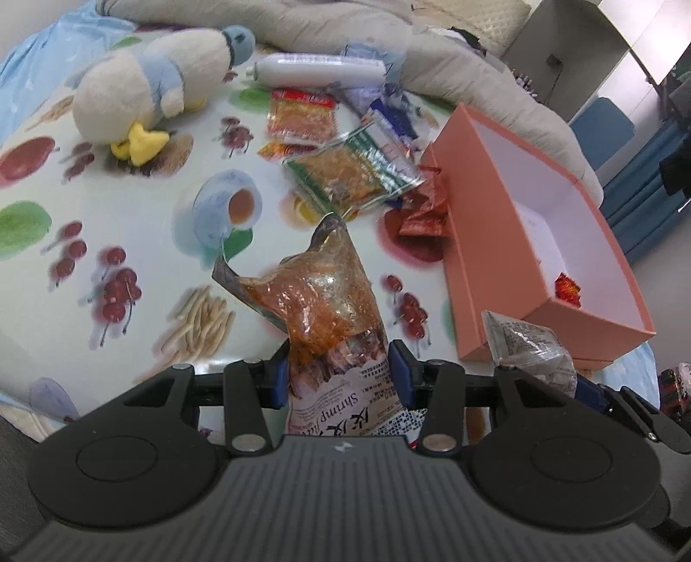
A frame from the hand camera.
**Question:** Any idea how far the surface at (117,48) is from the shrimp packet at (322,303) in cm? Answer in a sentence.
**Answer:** The vector from the surface at (117,48) to the shrimp packet at (322,303) has a length of 67.8 cm.

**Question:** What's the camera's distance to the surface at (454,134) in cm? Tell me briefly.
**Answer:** The depth at the surface at (454,134) is 41.2 cm.

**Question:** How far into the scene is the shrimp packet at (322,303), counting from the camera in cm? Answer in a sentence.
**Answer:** From the lens, the shrimp packet at (322,303) is about 14.9 cm away.

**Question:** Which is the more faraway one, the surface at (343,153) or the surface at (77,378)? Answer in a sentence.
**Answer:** Out of the surface at (343,153) and the surface at (77,378), the one further from the camera is the surface at (343,153).

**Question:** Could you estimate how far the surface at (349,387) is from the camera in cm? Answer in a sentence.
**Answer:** The surface at (349,387) has a depth from the camera of 13.5 cm.

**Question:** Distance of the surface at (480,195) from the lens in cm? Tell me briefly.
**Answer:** The surface at (480,195) sits 32.8 cm from the camera.

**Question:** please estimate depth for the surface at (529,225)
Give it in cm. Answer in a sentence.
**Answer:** From the lens, the surface at (529,225) is about 52.5 cm away.

